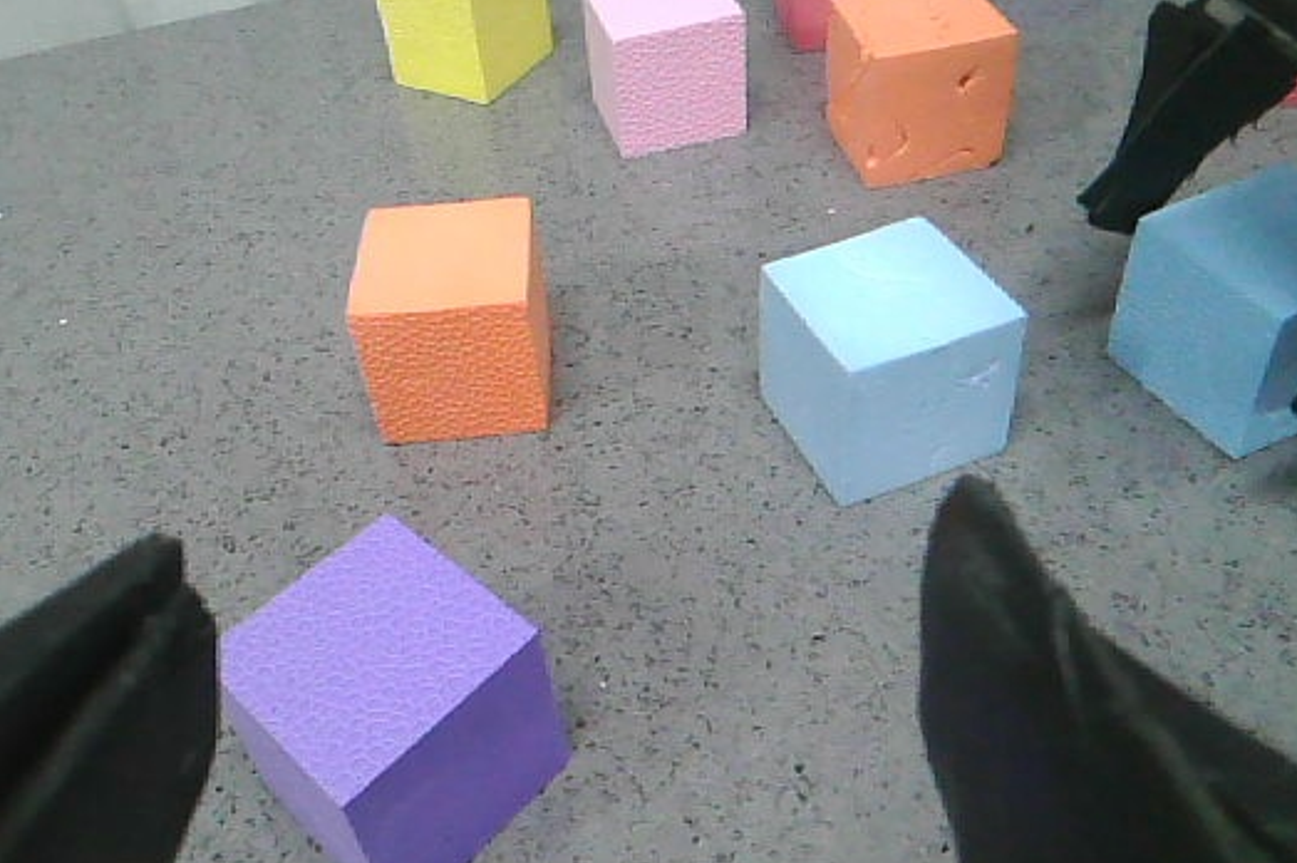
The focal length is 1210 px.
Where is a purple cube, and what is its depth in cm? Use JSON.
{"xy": [390, 708], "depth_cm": 28.1}
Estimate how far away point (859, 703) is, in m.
0.34
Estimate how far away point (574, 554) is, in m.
0.39
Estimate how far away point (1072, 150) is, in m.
0.53
